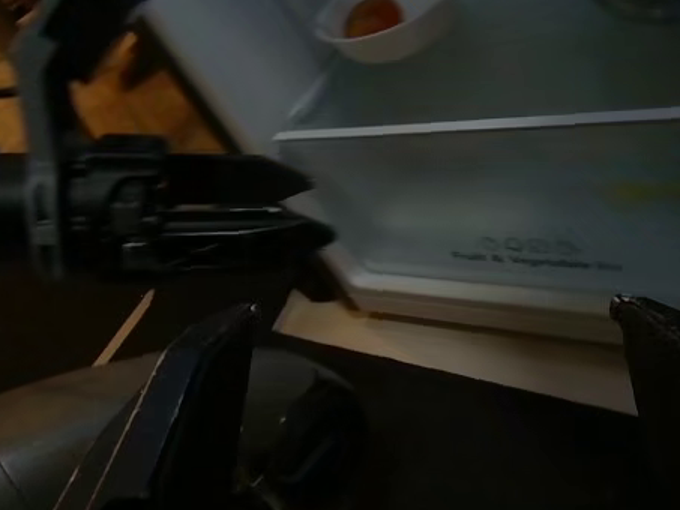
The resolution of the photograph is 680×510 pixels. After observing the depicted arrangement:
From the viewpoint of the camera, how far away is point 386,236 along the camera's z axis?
61.6cm

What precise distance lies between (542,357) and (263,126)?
352 millimetres

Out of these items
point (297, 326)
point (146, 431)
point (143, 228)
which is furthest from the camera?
point (297, 326)

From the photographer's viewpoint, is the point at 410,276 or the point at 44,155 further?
the point at 410,276

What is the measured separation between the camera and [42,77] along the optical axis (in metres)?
0.224

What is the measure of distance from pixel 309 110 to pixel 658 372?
20.81 inches

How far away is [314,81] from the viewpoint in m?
0.600

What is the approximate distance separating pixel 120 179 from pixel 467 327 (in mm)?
474

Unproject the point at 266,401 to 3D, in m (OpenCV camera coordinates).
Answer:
(-0.045, 0.090, 0.377)

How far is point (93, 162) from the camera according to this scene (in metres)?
0.241

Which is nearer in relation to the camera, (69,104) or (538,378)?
(69,104)

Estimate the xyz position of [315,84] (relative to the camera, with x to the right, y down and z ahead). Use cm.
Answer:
(-2.4, -17.2, 59.9)

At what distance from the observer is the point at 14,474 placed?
0.296 m

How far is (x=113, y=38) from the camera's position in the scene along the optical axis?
0.752ft

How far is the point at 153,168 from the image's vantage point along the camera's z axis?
0.806ft

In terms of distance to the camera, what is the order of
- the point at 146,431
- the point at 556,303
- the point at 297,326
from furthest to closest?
the point at 297,326 > the point at 556,303 > the point at 146,431

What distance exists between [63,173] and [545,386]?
0.472 meters

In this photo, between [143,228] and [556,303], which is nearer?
[143,228]

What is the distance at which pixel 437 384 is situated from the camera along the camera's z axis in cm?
62.2

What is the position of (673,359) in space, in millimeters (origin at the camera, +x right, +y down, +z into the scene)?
(49, 16, 86)

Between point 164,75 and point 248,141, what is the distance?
92mm

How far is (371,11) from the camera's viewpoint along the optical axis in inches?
21.52

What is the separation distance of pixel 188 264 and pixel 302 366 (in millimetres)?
174
